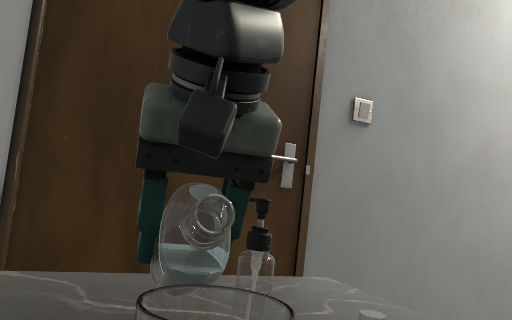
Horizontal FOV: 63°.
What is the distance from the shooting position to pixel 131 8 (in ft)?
3.929

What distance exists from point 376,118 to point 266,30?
1374mm

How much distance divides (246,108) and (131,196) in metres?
0.980

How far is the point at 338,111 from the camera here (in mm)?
1495

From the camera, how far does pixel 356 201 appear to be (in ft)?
4.984

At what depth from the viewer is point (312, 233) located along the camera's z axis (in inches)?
56.53

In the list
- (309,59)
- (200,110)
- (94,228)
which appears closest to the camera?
(200,110)

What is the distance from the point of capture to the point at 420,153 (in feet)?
5.444

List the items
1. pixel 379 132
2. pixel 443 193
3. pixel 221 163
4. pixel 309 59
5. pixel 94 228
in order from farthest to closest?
1. pixel 443 193
2. pixel 379 132
3. pixel 309 59
4. pixel 94 228
5. pixel 221 163

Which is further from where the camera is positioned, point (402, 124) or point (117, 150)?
point (402, 124)

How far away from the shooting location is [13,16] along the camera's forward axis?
82.2cm

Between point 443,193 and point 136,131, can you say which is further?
point 443,193

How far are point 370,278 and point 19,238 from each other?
3.770 ft

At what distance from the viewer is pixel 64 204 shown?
3.644 feet

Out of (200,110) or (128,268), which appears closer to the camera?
(200,110)

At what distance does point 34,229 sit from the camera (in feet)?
3.541

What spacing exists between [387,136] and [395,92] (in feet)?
0.577

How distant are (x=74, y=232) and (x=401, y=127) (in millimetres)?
1204

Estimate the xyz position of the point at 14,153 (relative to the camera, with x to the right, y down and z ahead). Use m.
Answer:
(-0.608, -0.016, 1.056)

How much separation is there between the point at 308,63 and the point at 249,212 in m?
0.551

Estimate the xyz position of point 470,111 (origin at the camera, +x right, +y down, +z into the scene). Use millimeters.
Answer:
(915, -207, 1789)

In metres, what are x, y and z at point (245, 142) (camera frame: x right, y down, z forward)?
(-0.007, -0.012, 0.290)

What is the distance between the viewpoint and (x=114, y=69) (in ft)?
3.850
